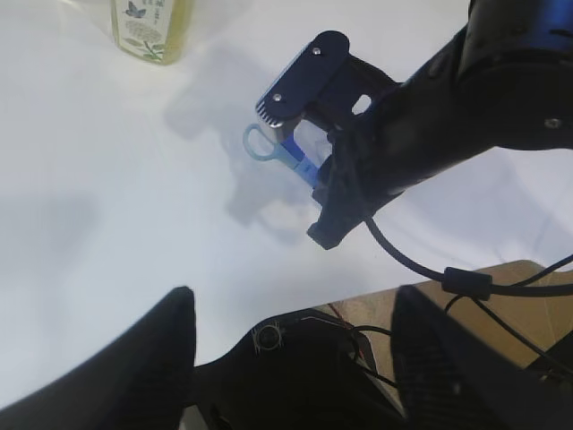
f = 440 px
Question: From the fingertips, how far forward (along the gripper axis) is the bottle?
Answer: 27.4 cm

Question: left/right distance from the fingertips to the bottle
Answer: 11.3 cm left

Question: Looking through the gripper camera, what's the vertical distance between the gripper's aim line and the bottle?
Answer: 7.4 cm up

